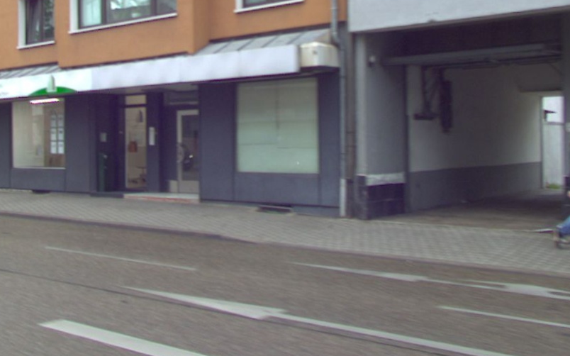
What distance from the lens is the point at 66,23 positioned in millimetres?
16928

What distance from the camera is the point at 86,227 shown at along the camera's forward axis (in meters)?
13.6

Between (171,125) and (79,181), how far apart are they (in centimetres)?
292

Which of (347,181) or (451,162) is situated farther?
(451,162)

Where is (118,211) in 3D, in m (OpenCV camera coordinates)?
(-3.62, 0.73, 15.18)

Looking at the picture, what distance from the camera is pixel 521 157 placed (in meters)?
21.6

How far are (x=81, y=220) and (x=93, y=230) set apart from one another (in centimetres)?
102

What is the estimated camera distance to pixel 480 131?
1860cm

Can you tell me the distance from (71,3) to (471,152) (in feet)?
34.3

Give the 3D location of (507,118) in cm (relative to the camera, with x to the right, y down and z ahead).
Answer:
(597, -164, 2049)

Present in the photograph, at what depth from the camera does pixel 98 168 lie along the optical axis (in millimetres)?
17611

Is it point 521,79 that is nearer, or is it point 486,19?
point 486,19

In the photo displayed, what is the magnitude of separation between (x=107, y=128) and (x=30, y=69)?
9.65 ft

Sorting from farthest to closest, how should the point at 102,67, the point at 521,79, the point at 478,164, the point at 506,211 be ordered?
the point at 521,79 → the point at 478,164 → the point at 102,67 → the point at 506,211

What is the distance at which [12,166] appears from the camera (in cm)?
1946

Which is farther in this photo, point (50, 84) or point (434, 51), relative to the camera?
point (50, 84)

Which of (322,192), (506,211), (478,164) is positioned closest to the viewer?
(322,192)

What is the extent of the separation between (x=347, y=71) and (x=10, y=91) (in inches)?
366

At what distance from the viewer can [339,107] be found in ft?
45.0

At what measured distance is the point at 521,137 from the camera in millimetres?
21572

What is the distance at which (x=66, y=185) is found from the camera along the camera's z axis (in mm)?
18059

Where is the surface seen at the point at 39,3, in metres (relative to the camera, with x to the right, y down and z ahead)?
(-6.80, -4.68, 18.66)

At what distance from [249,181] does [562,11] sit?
6.55 meters
